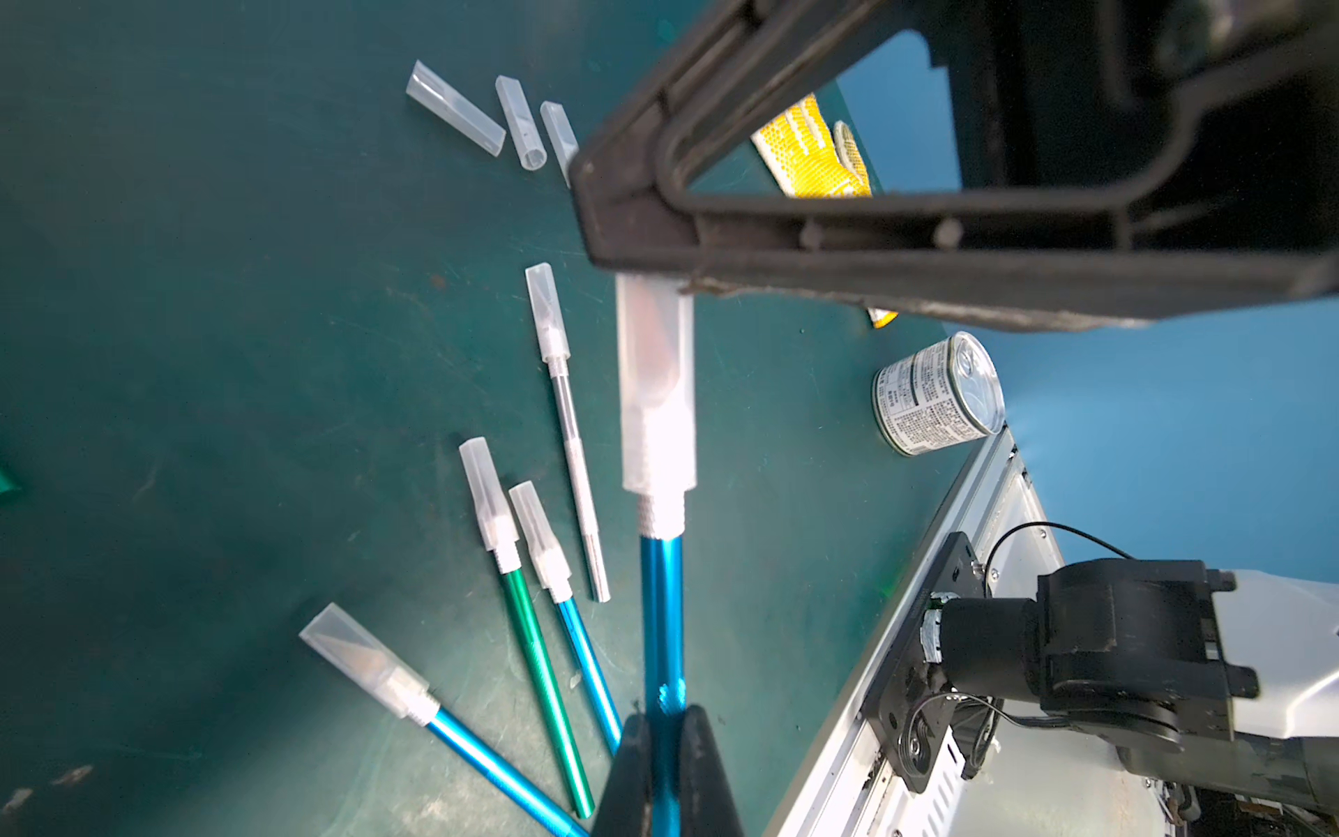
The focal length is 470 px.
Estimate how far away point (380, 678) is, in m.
0.148
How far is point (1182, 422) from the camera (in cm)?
41.8
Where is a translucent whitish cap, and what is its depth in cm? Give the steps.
Location: (341, 640)
Endpoints: (314, 618), (432, 716)
Size in pixels = √((432 - 314)² + (716 - 618)²) = 153 px
Physical size ≈ 4.7 cm
Distance = focal length · physical size / size in pixels = 470 · 4.7 / 153 = 14.4 cm
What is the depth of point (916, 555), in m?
0.355
